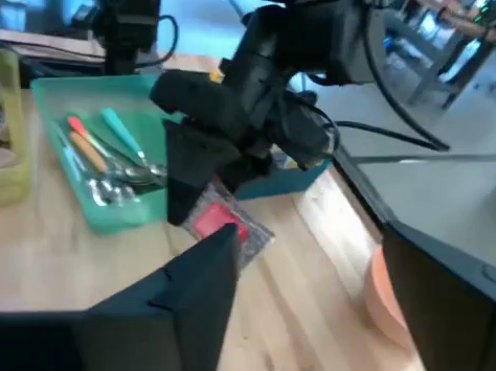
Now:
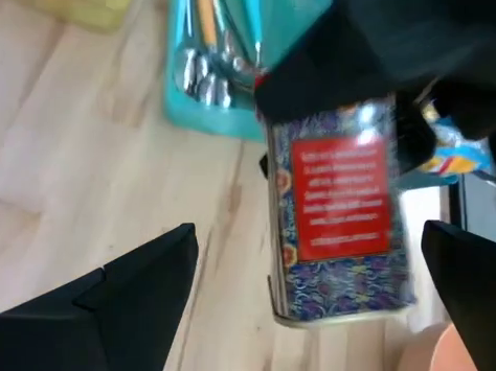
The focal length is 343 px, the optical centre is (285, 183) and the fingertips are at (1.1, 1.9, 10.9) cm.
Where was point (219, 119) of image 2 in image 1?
[135, 210]
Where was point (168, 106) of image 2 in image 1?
[93, 220]
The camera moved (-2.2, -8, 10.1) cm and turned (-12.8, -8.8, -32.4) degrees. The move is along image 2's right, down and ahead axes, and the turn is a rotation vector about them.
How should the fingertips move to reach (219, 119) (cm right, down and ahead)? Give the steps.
Match in image 1: (135, 210)
Lens distortion: small
Corrected for the turn = (135, 210) rotated by (12.8, 8.8, 32.4) degrees = (218, 68)
Disparity in y = 68 - 119 = -51 px
Pixels from centre = 68 - 183 = -115 px
Depth = (focal length × move down - pixels from centre × move ahead) / disparity = (343 × (-8) - (-115) × 10.1) / (-51) = (-2744 - (-1161.5)) / (-51) = -1582.5 / (-51) = 31.0 cm
Right of the camera = (x - centre x) × depth / focal length = (219 - 285) × 31.0 / 343 = -6.0 cm
Down from the camera = (y - centre y) × depth / focal length = (119 - 183) × 31.0 / 343 = -5.8 cm
Offset = (right, down, depth) - fingertips = (-6.0, -5.8, 31.0) - (1.1, 1.9, 10.9) = (-7.1, -7.7, 20.1) cm
Is that point where the fingertips would close? no
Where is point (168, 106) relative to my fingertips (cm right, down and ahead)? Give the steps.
Match in image 1: (93, 220)
Lens distortion: small
Corrected for the turn = (93, 220) rotated by (12.8, 8.8, 32.4) degrees = (180, 56)
Disparity in y = 56 - 106 = -50 px
Pixels from centre = 56 - 183 = -127 px
Depth = (focal length × move down - pixels from centre × move ahead) / disparity = (343 × (-8) - (-127) × 10.1) / (-50) = (-2744 - (-1282.7)) / (-50) = -1461.3 / (-50) = 29.2 cm
Right of the camera = (x - centre x) × depth / focal length = (168 - 285) × 29.2 / 343 = -10.0 cm
Down from the camera = (y - centre y) × depth / focal length = (106 - 183) × 29.2 / 343 = -6.6 cm
Offset = (right, down, depth) - fingertips = (-10.0, -6.6, 29.2) - (1.1, 1.9, 10.9) = (-11.1, -8.5, 18.3) cm
Is that point where the fingertips would close? no
